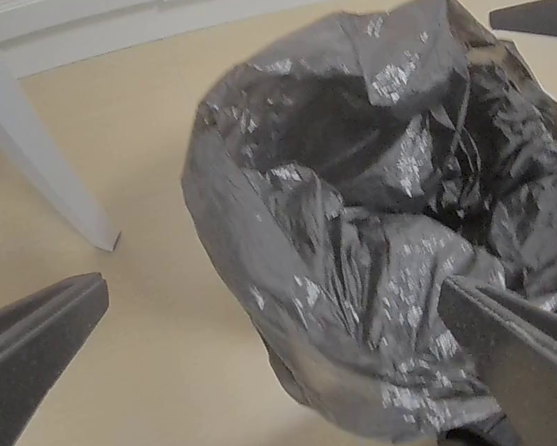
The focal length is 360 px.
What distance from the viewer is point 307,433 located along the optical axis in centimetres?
36.3

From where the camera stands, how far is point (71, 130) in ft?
1.454

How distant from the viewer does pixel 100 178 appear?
0.426m

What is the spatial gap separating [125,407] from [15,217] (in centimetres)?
25.3

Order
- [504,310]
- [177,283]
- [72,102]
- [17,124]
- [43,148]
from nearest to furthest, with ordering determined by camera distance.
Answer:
[504,310] → [17,124] → [43,148] → [177,283] → [72,102]

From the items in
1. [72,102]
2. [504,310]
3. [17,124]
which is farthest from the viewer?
[72,102]

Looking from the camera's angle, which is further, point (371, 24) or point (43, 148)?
point (43, 148)

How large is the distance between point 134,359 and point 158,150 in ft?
0.816

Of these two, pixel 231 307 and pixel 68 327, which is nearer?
pixel 68 327

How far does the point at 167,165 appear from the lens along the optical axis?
0.445 metres

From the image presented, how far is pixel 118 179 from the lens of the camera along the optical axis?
0.431m

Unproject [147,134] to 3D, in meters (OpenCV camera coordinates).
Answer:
(-0.175, -0.112, 0.456)

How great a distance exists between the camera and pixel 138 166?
0.440 m

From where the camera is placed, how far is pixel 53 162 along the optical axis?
230 mm

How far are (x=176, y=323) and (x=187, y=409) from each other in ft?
0.290

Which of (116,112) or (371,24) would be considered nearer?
(371,24)

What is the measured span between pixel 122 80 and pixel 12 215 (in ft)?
0.804

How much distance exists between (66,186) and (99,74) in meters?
0.309

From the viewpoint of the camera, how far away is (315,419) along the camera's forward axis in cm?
36.8

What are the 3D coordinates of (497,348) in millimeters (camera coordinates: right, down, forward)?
(51, 33, 82)

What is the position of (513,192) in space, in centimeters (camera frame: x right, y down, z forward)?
(16.3, -1.2, 22.9)

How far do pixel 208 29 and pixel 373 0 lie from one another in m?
0.346

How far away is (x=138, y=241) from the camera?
0.408 meters
